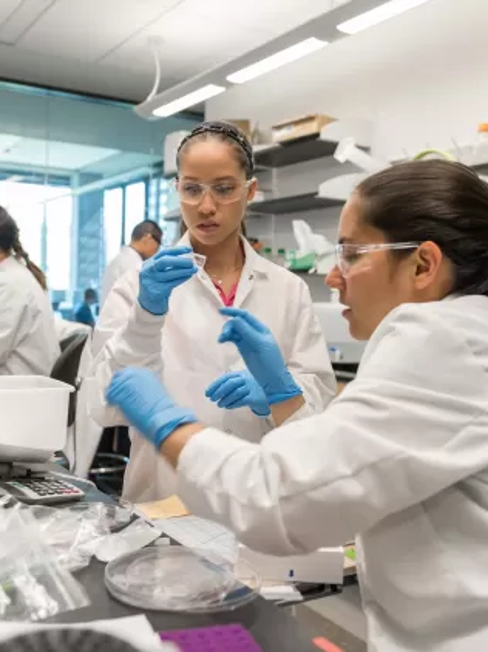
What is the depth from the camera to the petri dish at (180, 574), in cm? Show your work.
Edge pixels: (105, 586), (250, 587)
Real size parallel to the image plane: about 17.9 cm
Apparent size = sqrt((250 - 105)^2 + (587 - 586)^2) = 145 px
Focal length: about 720 px
Distance from the camera = focal length * real size / apparent size = 720 * 17.9 / 145 = 88.9 cm
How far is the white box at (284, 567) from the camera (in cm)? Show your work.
Edge pixels: (237, 563), (344, 566)
Real size parallel to the image plane: about 14.9 cm
Apparent size = sqrt((344 - 237)^2 + (566 - 563)^2) = 107 px
Distance from the camera = focal length * real size / apparent size = 720 * 14.9 / 107 = 100.3 cm
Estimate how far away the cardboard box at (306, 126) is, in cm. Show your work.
Edge pixels: (270, 135), (334, 119)
Real size parallel to the image plane: about 41.2 cm
Apparent size = sqrt((334 - 270)^2 + (135 - 119)^2) = 66 px
Distance from the camera = focal length * real size / apparent size = 720 * 41.2 / 66 = 449.5 cm
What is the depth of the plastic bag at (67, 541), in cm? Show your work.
Edge pixels: (19, 510), (114, 510)
Real size parallel to the image plane: about 13.8 cm
Apparent size = 114 - 19 = 95 px
Distance from the camera = focal length * real size / apparent size = 720 * 13.8 / 95 = 104.6 cm
